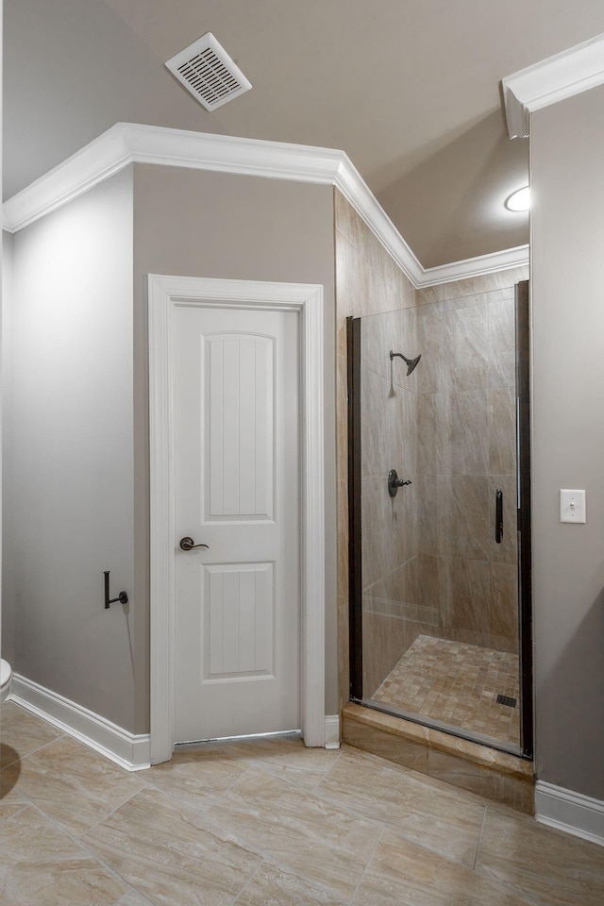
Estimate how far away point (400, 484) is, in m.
2.621
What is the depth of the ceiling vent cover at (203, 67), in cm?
190.3
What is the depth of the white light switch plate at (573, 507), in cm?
189.9
